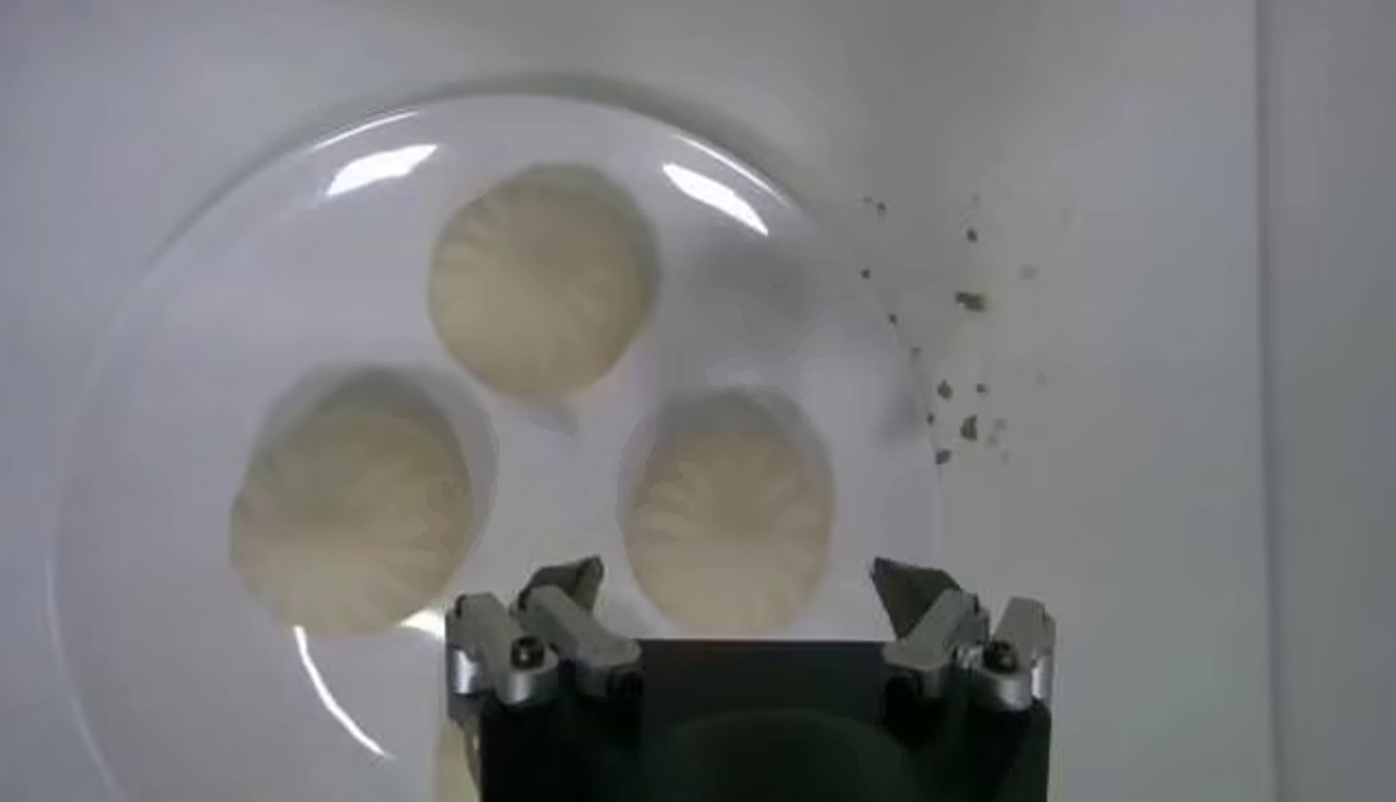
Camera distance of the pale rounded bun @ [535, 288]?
Approximately 26.0 centimeters.

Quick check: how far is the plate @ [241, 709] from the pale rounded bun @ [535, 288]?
Approximately 18.9 centimeters.

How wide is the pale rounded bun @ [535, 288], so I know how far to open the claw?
Approximately 7.9 centimeters.

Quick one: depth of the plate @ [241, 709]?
Approximately 26.0 centimeters.

